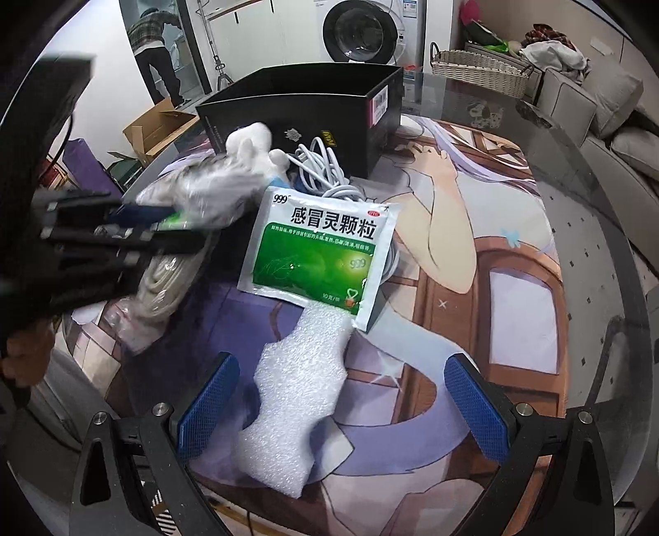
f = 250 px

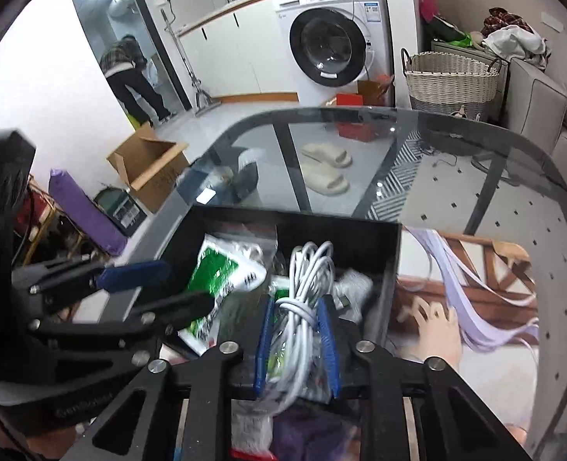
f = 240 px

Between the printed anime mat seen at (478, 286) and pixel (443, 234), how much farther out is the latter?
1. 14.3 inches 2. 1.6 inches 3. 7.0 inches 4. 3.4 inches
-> 2
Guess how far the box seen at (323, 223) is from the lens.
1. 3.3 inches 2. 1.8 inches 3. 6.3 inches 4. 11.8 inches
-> 3
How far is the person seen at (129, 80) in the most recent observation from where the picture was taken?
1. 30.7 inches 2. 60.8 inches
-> 2
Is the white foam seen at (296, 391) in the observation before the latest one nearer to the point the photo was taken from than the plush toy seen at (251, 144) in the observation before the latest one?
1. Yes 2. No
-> 1
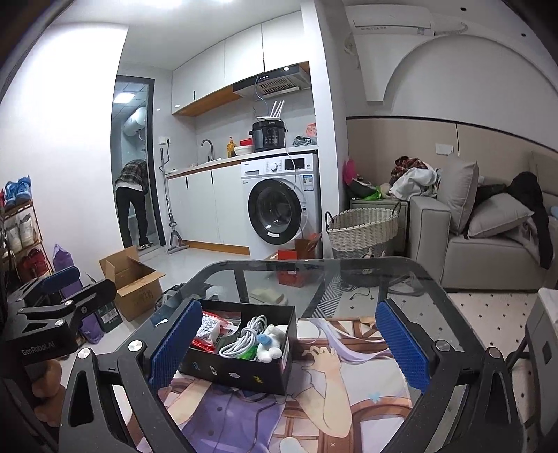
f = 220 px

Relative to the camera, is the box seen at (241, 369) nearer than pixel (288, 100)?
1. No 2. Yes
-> 2
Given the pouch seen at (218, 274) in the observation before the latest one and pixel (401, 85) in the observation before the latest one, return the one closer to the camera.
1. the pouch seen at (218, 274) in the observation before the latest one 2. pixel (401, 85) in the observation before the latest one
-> 1
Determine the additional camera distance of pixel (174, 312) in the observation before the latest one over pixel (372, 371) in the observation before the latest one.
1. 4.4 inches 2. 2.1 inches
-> 2
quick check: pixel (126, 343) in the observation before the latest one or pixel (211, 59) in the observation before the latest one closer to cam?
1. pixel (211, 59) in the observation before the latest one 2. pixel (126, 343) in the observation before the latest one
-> 2
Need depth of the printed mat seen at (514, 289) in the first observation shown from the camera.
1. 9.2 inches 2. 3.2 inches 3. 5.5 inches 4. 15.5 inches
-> 3
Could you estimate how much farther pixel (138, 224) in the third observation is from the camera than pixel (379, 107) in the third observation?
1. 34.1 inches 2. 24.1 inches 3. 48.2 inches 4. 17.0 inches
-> 2
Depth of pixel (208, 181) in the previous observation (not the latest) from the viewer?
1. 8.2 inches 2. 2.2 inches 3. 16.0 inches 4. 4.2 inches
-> 3
